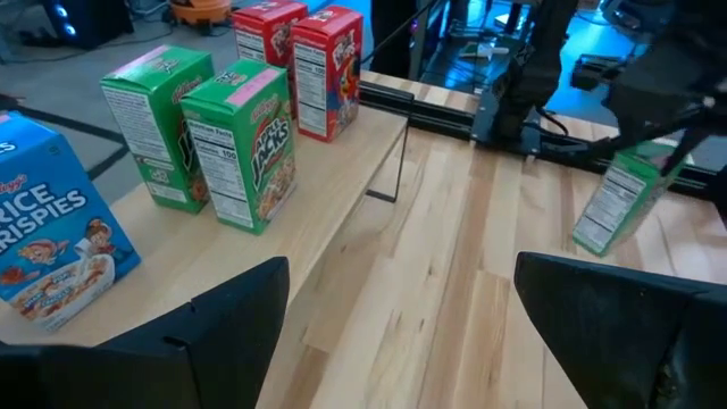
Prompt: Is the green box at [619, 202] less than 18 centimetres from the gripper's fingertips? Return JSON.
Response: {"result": false}

